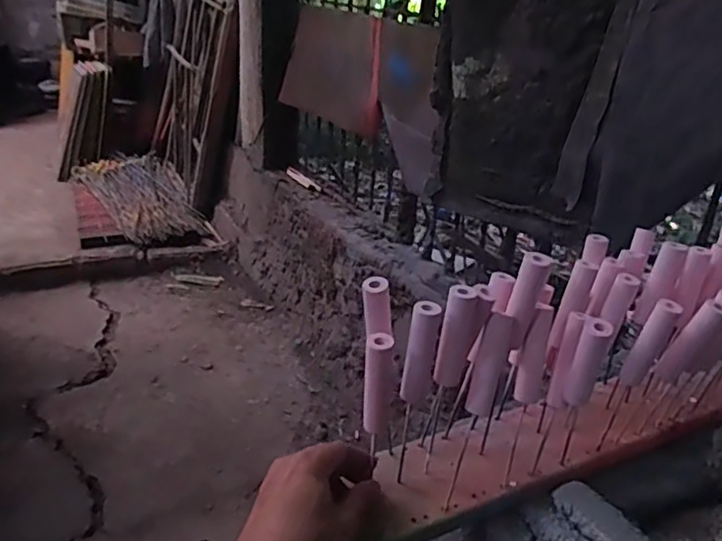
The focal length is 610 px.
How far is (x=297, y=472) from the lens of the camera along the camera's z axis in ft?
1.351

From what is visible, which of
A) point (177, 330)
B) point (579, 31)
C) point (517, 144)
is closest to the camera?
point (579, 31)

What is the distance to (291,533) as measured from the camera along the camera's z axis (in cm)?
38.8

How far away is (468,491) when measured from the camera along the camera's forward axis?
1.661ft

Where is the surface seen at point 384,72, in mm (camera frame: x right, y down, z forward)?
(69, -594, 1815)

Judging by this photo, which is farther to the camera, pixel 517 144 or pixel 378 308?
pixel 517 144

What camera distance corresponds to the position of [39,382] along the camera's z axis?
1.894 metres

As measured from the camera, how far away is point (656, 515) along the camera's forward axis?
1.891ft

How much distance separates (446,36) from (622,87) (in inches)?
21.52

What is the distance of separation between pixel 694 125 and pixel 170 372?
5.556ft

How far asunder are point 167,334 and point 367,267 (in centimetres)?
87.7

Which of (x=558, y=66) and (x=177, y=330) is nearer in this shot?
(x=558, y=66)

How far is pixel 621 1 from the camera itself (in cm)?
97.2

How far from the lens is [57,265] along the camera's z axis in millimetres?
2609

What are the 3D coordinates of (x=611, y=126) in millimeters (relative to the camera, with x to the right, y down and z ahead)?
(416, -238, 1004)

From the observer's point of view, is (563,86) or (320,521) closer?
(320,521)

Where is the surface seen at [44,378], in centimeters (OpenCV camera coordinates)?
(-100.4, 34.2, 191.7)

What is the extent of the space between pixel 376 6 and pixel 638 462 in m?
1.542

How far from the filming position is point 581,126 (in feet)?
3.506

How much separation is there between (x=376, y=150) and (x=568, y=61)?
2.921 feet

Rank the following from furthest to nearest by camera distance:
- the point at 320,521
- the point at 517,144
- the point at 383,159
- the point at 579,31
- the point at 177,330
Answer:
the point at 177,330 → the point at 383,159 → the point at 517,144 → the point at 579,31 → the point at 320,521

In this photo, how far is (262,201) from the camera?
2.808 metres

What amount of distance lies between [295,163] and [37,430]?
1480mm
